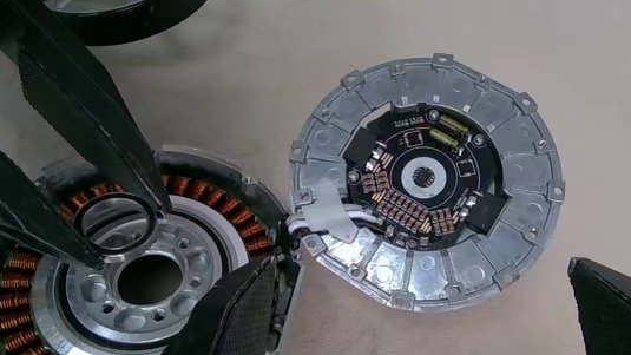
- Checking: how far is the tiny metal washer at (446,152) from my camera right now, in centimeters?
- Maybe 16.2 centimeters.
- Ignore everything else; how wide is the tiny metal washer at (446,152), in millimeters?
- 89 millimeters, roughly.
